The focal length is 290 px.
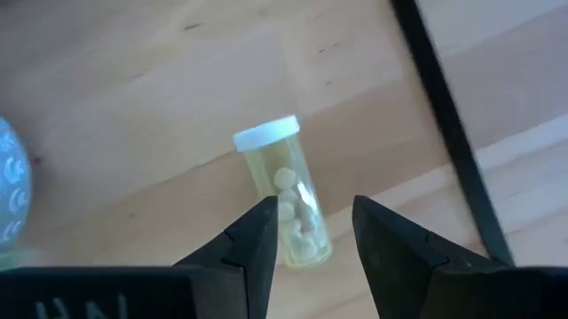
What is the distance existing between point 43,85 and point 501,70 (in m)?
0.195

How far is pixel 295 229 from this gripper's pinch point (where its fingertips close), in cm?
1.8

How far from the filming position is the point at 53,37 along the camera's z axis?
11.2 centimetres

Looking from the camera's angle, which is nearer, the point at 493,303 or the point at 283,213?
the point at 493,303

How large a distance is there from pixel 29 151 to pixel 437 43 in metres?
0.177

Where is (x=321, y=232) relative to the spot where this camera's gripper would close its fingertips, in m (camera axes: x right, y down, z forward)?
(0.006, 0.012, 0.018)

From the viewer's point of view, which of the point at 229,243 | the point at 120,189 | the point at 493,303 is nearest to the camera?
the point at 493,303

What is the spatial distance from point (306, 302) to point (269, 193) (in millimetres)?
55

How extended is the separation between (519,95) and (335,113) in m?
0.087

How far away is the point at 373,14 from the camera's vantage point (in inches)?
4.78

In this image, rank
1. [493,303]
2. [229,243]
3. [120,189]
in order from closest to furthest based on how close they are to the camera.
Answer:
[493,303], [229,243], [120,189]

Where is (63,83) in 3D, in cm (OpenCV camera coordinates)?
(-8.9, -3.1, 11.4)

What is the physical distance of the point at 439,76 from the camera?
126 millimetres

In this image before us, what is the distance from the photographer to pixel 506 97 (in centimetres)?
13.0

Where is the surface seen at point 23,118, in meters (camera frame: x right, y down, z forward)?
(-0.105, -0.018, 0.114)

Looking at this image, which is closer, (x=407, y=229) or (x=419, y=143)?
(x=407, y=229)

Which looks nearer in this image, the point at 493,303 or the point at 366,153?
the point at 493,303

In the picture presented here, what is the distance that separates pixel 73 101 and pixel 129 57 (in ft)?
0.095

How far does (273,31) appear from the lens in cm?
11.9

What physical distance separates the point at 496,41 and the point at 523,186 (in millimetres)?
69

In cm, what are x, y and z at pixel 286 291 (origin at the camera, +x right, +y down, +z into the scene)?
(0.0, 6.0, 13.2)

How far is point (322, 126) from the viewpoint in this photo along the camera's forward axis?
0.125 meters

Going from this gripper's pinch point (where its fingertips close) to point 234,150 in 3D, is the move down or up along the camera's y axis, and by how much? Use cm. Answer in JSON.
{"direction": "up", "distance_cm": 2.4}

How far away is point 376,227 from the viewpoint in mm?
81

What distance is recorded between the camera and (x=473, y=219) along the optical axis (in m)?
0.136

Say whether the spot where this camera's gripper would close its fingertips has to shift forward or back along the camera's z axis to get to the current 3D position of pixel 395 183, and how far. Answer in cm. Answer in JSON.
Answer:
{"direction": "forward", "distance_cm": 2.1}

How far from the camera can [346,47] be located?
0.400 ft
